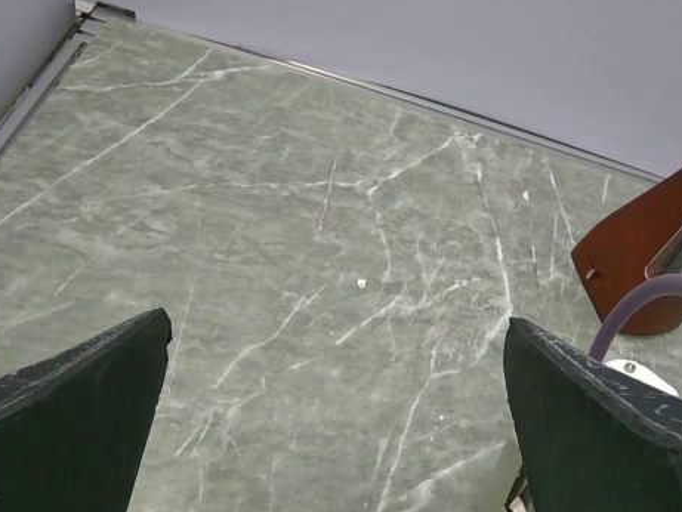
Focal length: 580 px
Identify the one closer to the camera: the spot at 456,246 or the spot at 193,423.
The spot at 193,423
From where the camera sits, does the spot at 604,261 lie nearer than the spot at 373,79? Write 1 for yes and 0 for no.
1
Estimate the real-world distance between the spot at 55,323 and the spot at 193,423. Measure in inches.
4.9 inches
